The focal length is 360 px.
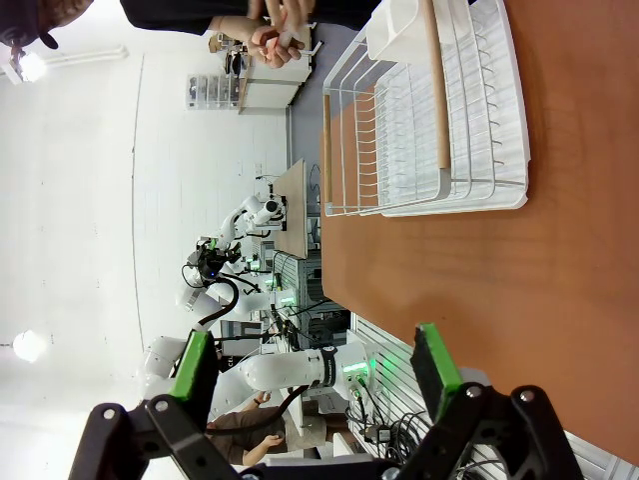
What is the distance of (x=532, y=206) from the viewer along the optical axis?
39.9 centimetres

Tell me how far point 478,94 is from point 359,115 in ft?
1.599

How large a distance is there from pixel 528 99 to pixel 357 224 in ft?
2.035

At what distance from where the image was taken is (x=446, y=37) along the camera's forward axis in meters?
0.424

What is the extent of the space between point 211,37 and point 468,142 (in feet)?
19.690

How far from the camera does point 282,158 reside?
6.063 metres

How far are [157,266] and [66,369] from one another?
7.774ft

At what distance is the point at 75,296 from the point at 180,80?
387.8cm

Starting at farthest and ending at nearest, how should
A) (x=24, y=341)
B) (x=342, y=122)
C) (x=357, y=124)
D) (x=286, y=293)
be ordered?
1. (x=24, y=341)
2. (x=286, y=293)
3. (x=342, y=122)
4. (x=357, y=124)

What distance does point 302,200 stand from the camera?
86.19 inches

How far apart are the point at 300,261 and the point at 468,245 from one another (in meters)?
1.718

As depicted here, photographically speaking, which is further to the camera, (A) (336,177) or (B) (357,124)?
(A) (336,177)

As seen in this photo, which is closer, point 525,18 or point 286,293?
point 525,18

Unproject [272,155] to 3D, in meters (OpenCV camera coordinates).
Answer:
(-0.816, -1.561, 5.988)

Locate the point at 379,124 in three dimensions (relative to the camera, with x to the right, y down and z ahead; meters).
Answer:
(0.142, -0.291, 0.816)

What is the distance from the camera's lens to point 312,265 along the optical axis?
2.233 m

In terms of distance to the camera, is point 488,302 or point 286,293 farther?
point 286,293

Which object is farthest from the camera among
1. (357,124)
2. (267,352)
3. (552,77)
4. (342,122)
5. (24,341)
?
(24,341)

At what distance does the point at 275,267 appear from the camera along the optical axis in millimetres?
2935

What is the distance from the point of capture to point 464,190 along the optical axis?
52.8 centimetres

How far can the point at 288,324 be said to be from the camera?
7.874 ft

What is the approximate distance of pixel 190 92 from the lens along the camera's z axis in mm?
5359

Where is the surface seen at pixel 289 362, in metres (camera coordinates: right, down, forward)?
(-0.093, 0.344, 1.044)
